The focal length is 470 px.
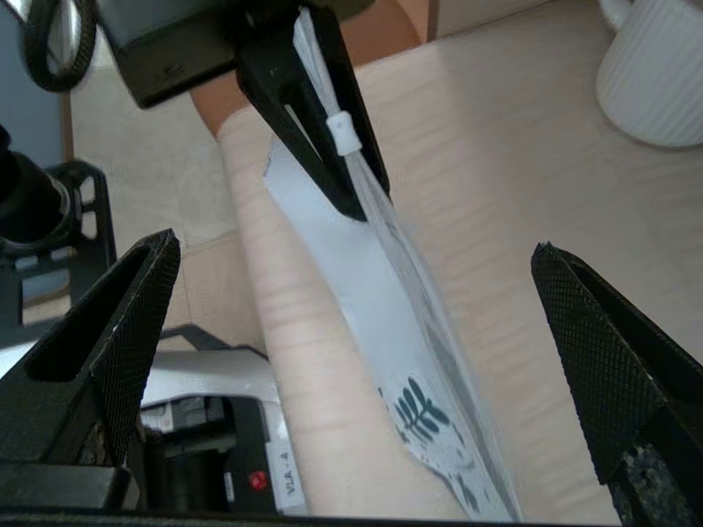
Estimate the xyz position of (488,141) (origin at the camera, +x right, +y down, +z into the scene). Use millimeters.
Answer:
(96, -87, 341)

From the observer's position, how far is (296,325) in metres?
0.306

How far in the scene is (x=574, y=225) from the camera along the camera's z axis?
0.310 m

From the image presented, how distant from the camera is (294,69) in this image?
0.583 ft

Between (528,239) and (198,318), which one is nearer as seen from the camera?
(528,239)

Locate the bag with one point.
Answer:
[360,293]

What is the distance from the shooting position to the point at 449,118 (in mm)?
350

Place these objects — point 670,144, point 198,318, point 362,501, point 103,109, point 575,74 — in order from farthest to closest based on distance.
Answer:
point 103,109
point 198,318
point 575,74
point 670,144
point 362,501

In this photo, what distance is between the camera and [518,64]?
1.180ft

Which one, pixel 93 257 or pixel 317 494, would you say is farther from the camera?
pixel 93 257

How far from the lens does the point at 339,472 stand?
269 mm

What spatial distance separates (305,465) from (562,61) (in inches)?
13.13

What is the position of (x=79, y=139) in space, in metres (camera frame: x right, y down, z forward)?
(-0.898, -0.410, 1.485)

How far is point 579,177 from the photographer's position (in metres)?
0.322

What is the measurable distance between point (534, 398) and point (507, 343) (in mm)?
33

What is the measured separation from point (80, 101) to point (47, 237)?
1.300 m

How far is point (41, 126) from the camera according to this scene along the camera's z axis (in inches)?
53.03

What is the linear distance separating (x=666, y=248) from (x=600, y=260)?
38 millimetres
